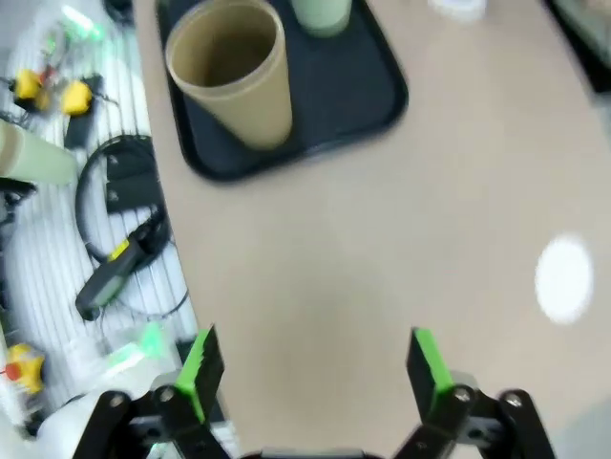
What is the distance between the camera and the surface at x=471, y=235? Roughly 13.8 in from the viewpoint.
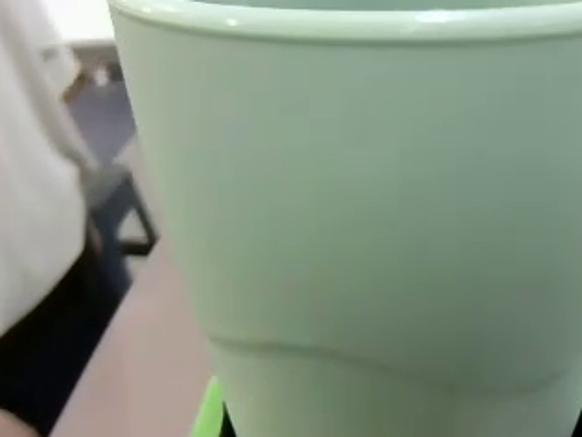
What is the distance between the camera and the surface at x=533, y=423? Roughly 3.5 in from the viewpoint.
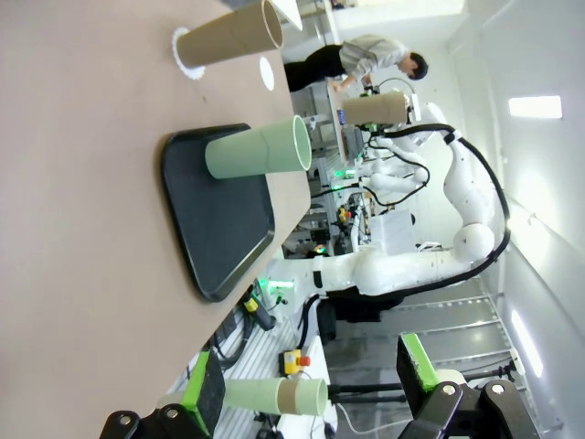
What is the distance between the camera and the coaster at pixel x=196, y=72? Roughly 20.3 in from the viewpoint.
